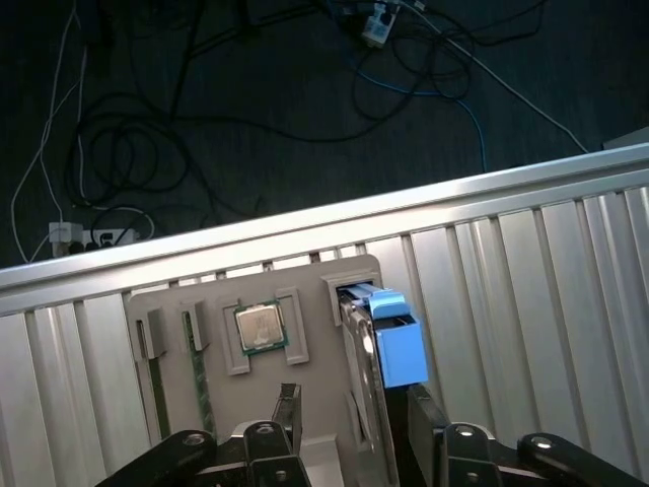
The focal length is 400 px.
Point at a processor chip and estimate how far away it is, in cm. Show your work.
Pixel: (260, 324)
Edges: (255, 304), (265, 350)
Apparent size = sqrt((265 - 255)**2 + (350 - 304)**2) = 47 px
Actual size ~ 3.7 cm
Depth = focal length * actual size / apparent size = 400 * 3.7 / 47 = 31.5 cm
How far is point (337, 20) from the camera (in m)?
1.186
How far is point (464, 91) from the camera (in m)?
1.208
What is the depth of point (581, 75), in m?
1.228
